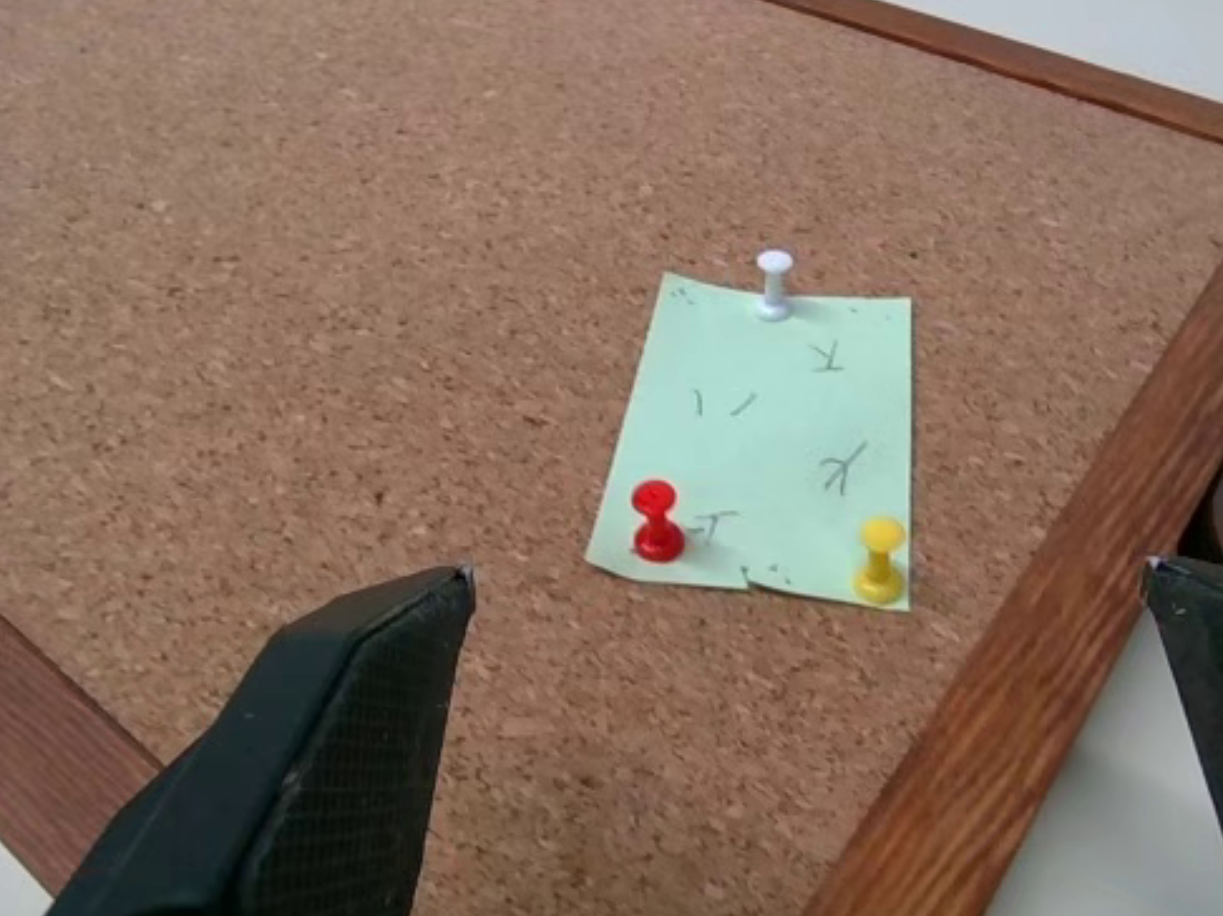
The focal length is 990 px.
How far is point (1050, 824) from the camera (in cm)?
14.5
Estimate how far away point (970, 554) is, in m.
0.159
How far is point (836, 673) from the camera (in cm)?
14.3
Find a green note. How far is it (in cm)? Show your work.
Pixel: (761, 436)
Endpoints: (627, 407), (912, 441)
Size in pixels = √((912 − 627)² + (441 − 407)²) = 287 px
Real size ≈ 5.1 cm
Depth = focal length × real size / size in pixels = 990 × 5.1 / 287 = 17.6 cm
